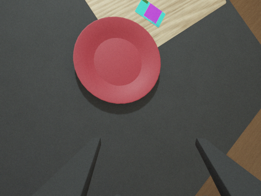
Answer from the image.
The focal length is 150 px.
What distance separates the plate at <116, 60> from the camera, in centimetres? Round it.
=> About 43 centimetres
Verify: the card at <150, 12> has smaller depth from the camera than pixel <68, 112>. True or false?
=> False
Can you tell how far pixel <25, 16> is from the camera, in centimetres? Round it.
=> About 38 centimetres
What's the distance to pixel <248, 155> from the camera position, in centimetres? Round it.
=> About 148 centimetres
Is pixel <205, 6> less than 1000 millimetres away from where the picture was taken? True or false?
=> True
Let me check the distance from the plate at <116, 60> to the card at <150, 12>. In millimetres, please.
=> About 187 millimetres
